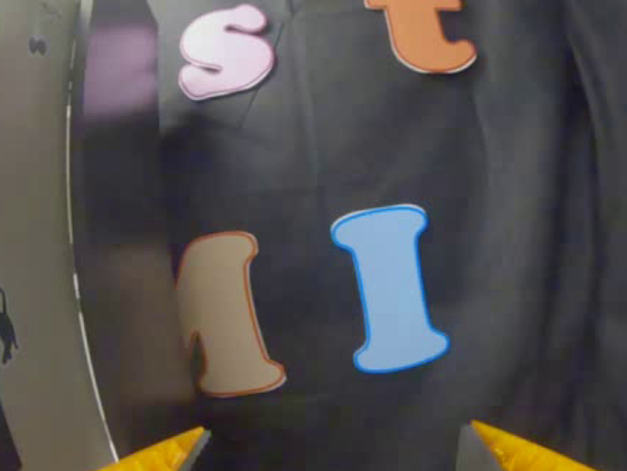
Tell me how far into the scene the point at (459, 41) sits, measured from the camera. Reply in plain English.
About 77.3 centimeters.
Hey, which is nearer the camera, the point at (280, 155) or the point at (26, 5)? Reply in plain English.
The point at (26, 5).
For this image, determine the depth of the point at (407, 190). Reply in plain English.
Roughly 75.7 centimeters.
depth of the point at (440, 313)
Reply in plain English.
It's 73.7 centimeters away.
Please tell me the depth of the point at (207, 305) as seen from the camera. Reply in plain English.
The point at (207, 305) sits about 74.8 centimeters away.
Along the viewing direction, how far away is the point at (487, 115)? Reply in plain English.
About 75.5 centimeters.
